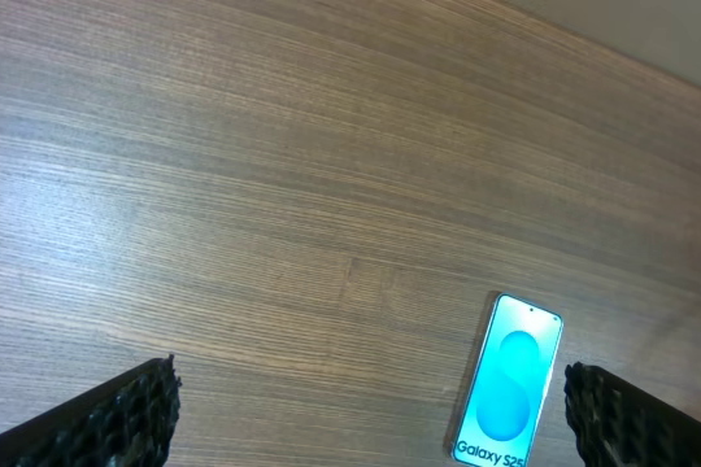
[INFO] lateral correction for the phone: right
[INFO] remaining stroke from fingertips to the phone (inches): 8.0
